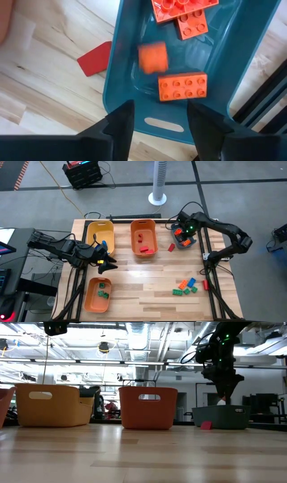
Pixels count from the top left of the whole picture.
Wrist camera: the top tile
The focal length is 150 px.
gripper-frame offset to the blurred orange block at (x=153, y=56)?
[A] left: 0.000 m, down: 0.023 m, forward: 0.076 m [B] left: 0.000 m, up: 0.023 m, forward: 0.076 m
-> B
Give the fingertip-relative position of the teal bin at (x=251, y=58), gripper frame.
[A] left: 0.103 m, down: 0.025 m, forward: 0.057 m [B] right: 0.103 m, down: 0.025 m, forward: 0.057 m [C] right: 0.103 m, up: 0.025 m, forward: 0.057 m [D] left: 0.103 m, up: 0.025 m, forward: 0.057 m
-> C
